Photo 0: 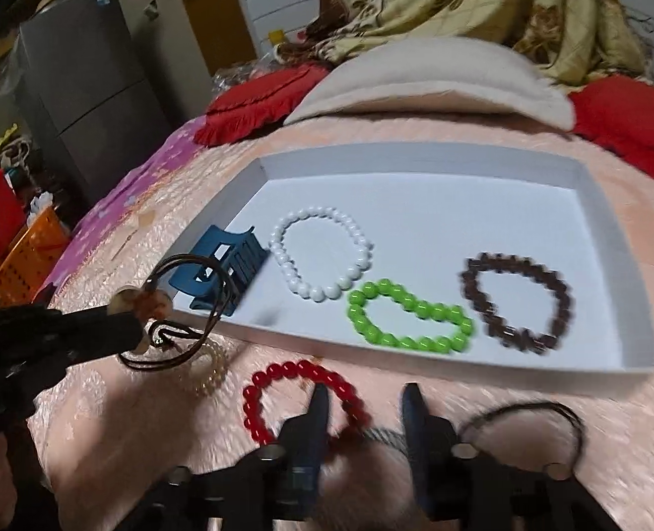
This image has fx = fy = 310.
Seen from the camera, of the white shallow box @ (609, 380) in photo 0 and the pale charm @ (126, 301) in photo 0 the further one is the pale charm.
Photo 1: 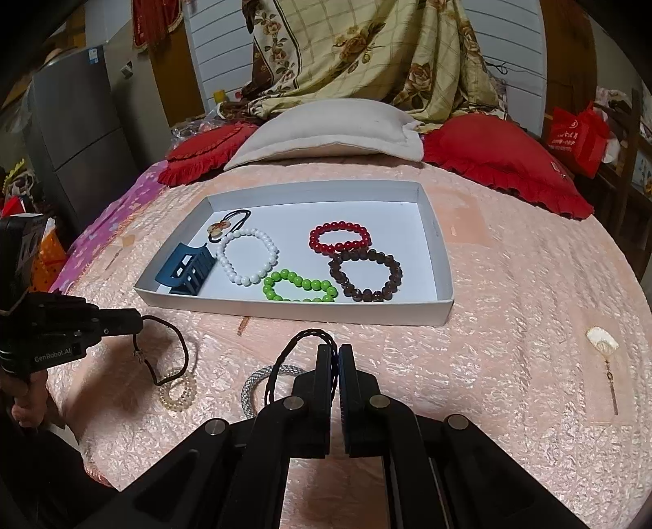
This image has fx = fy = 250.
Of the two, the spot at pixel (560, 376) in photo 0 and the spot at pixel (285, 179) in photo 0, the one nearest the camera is the spot at pixel (560, 376) in photo 0.
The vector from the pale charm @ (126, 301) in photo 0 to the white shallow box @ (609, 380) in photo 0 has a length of 22.9 cm.
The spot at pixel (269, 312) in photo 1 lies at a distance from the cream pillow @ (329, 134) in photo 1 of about 37.2 cm.
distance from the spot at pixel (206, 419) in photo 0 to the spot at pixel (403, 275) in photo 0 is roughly 15.0 cm
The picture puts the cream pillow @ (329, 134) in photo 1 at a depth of 41.1 cm.
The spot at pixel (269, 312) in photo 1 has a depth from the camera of 21.4 cm.
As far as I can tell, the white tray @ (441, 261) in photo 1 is 21.6 cm from the camera.
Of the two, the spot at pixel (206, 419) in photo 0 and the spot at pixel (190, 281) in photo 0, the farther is the spot at pixel (190, 281) in photo 0.
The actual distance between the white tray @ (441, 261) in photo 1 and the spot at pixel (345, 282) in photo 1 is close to 9.3 cm.
